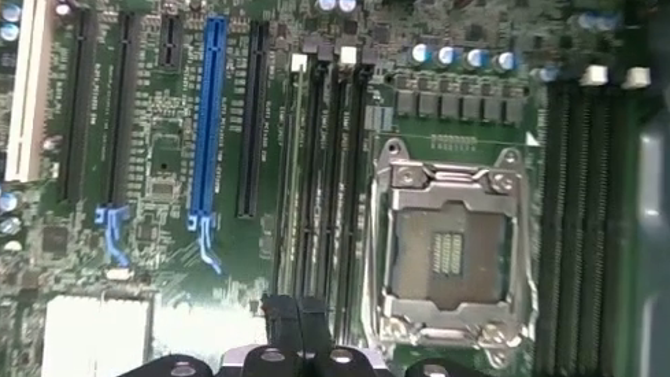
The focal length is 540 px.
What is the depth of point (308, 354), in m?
0.10
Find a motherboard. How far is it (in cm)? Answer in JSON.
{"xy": [176, 135], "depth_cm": 25.3}
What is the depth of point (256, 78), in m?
0.25
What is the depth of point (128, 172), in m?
0.25
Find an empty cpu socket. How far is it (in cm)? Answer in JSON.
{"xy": [447, 251], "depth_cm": 25.0}
